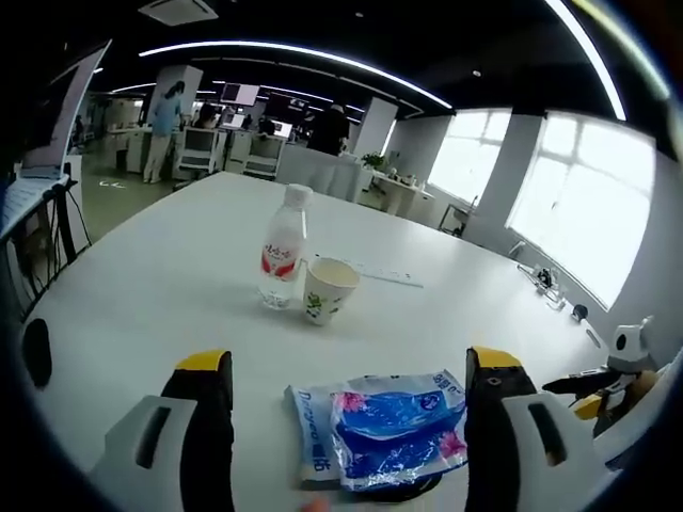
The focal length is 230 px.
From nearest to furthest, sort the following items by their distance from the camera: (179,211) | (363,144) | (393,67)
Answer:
(179,211)
(393,67)
(363,144)

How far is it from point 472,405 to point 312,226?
597 mm

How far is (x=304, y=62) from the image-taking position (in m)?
3.598

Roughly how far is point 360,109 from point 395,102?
950 millimetres

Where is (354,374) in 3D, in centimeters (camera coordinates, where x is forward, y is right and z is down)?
(25.4, 0.6, 15.2)

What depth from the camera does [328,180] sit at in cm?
116.3

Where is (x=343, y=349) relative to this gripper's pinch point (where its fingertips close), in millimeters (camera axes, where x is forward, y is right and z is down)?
(162, -6, 80)

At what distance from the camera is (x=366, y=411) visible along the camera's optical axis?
0.180m

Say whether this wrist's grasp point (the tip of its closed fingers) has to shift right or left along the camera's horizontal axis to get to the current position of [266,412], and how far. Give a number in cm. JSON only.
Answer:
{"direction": "left", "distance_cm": 8.1}

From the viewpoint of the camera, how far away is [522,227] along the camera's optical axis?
2.075 metres

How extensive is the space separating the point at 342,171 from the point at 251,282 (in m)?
0.968

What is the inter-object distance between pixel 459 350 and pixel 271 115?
3.468 m

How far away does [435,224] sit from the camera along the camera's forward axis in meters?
3.522

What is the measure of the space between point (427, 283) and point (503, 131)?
11.097ft

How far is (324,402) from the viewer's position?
0.627 feet

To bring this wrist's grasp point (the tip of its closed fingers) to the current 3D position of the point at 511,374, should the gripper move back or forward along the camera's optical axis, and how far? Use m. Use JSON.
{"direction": "back", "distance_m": 0.058}

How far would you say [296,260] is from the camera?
0.891 feet

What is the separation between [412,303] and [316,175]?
0.922 metres

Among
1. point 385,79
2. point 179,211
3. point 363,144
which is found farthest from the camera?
point 363,144

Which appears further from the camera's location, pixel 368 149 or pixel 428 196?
pixel 368 149

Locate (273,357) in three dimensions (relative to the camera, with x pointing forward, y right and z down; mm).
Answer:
(237, -91, 124)

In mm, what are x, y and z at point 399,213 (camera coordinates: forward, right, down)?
(3569, 814, -647)

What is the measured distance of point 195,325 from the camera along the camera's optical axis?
226mm

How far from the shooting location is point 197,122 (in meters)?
1.772

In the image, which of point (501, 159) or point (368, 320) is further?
point (501, 159)

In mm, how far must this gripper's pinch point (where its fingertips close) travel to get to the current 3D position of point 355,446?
106
